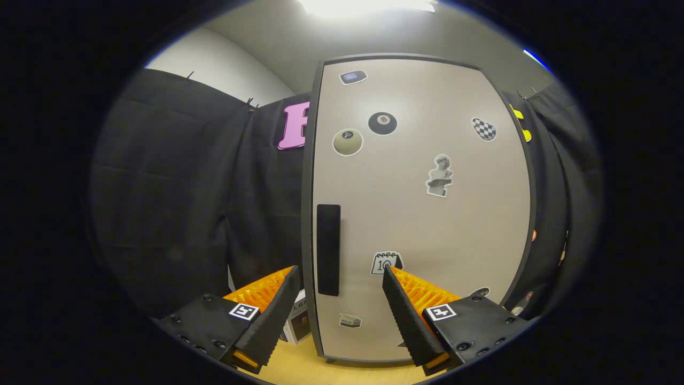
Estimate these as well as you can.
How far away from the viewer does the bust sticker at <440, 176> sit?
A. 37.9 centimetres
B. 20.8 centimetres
B
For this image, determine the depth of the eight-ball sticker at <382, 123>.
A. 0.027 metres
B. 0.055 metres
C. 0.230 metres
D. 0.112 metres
C
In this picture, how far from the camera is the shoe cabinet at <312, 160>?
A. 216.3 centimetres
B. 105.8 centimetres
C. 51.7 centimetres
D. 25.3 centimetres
D
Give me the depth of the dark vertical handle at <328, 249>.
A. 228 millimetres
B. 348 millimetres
A
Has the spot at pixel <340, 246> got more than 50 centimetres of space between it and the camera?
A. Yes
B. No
B
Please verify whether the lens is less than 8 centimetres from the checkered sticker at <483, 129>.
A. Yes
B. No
B
